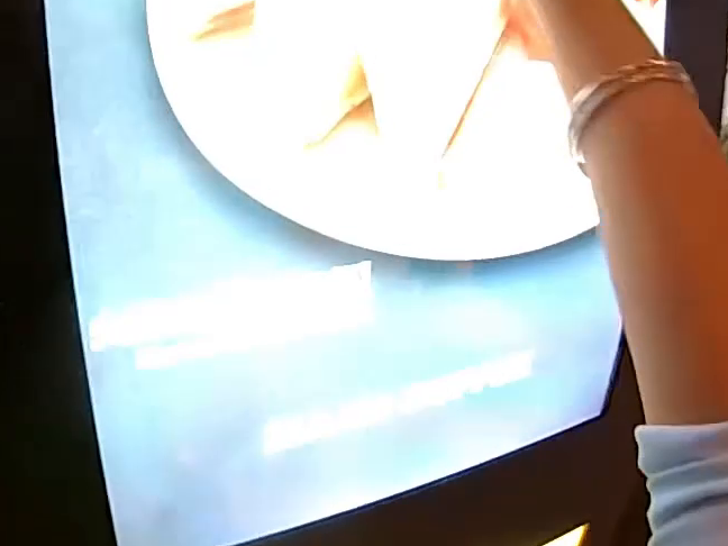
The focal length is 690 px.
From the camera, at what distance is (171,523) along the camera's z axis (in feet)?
1.142

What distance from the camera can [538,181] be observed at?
1.287 ft

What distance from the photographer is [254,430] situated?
36.2 centimetres

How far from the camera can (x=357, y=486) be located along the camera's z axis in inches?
16.45

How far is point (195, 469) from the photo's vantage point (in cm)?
34.8

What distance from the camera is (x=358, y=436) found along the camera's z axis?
40.4cm

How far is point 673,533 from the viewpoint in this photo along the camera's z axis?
0.645 ft

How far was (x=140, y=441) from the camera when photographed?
32.3cm

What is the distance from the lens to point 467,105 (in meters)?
0.352

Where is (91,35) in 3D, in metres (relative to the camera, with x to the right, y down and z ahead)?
(-0.103, -0.095, 0.243)

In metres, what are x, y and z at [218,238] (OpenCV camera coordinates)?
(-0.067, -0.016, 0.315)
